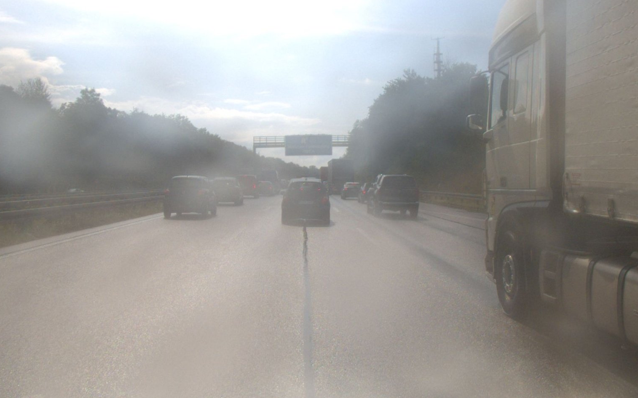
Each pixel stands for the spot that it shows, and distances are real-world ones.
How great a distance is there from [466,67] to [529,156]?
66.0m

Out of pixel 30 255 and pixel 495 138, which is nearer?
pixel 495 138

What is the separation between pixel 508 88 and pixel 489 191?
1.51m

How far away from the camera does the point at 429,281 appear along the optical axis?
10.3m

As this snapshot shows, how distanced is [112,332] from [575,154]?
489 cm

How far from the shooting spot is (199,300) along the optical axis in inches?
339

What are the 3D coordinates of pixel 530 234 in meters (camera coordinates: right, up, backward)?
(2.20, -0.35, -7.08)

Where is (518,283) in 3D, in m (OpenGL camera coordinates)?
(2.27, -0.91, -7.74)

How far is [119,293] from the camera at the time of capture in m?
9.19

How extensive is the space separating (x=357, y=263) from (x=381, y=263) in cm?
50

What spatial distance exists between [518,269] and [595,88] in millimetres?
2658

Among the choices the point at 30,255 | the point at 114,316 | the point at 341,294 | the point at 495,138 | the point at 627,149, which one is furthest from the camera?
the point at 30,255

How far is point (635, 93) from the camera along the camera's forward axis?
499 cm

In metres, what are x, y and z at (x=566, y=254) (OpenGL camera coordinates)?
(2.38, -0.51, -6.57)

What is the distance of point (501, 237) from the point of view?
834 centimetres

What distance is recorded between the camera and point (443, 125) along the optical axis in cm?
7006

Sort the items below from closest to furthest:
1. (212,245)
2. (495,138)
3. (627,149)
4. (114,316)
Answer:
1. (627,149)
2. (114,316)
3. (495,138)
4. (212,245)

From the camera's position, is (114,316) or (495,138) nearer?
(114,316)

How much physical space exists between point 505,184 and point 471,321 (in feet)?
5.68

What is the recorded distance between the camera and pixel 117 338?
6.63 m

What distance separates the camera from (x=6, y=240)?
15.6 metres

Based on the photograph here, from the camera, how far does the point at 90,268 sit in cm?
1198
